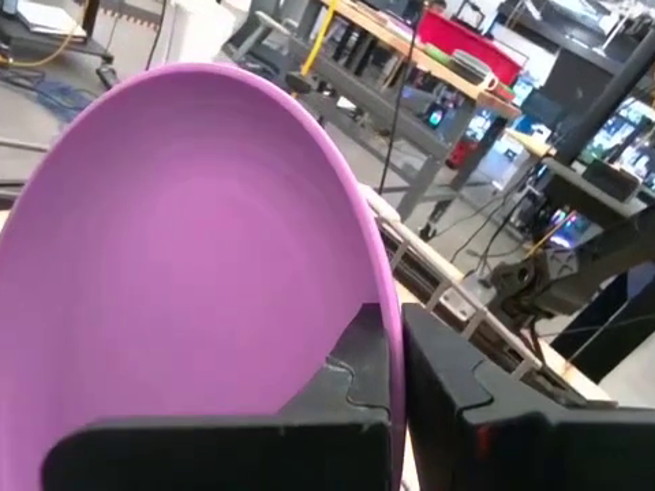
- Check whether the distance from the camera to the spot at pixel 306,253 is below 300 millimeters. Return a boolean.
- True
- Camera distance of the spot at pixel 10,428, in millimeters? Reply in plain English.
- Roughly 158 millimeters from the viewpoint.
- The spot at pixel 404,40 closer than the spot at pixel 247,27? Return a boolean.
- True
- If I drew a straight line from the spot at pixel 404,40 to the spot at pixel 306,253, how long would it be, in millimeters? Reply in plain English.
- They're about 2270 millimeters apart.
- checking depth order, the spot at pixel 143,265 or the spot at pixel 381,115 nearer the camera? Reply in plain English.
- The spot at pixel 143,265 is closest.
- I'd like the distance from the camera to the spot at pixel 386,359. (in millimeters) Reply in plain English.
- It's 74 millimeters away.
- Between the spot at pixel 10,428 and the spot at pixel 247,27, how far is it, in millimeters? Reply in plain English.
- Roughly 3364 millimeters in a straight line.
